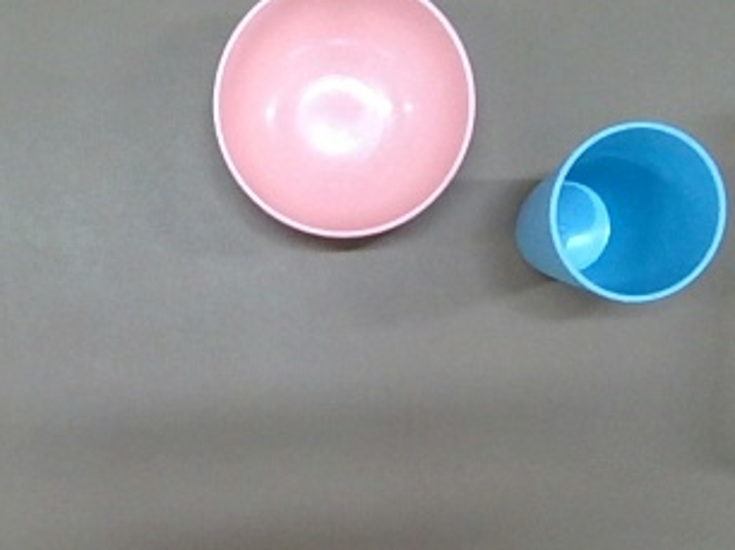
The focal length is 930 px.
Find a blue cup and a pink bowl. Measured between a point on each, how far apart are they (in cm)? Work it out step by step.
Blue cup: at (623, 226), depth ≈ 51.9 cm
Pink bowl: at (347, 102), depth ≈ 51.8 cm
Difference in the image plane ≈ 17.0 cm
Depth difference = 51.9 - 51.8 = 0.1 cm
Straight-line distance = √(difference in the image plane² + depth difference²) = √(17.0² + 0.1²) = 17.0 cm
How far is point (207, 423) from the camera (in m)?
0.55
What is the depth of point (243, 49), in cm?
48.7
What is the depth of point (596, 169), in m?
0.50
